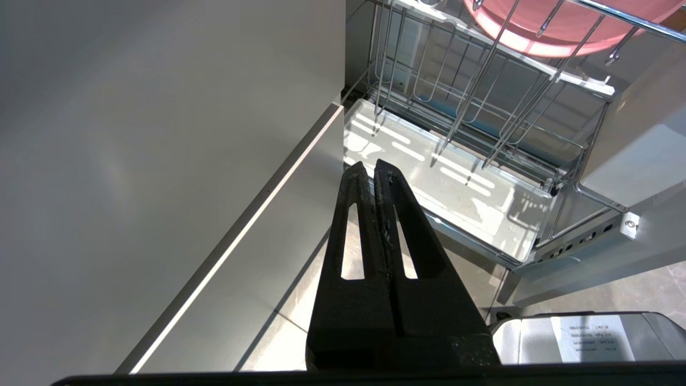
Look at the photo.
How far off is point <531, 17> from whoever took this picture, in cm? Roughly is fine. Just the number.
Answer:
35
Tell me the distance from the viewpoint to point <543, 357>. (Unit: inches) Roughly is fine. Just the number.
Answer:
19
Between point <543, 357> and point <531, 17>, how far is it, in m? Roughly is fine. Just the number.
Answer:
0.43
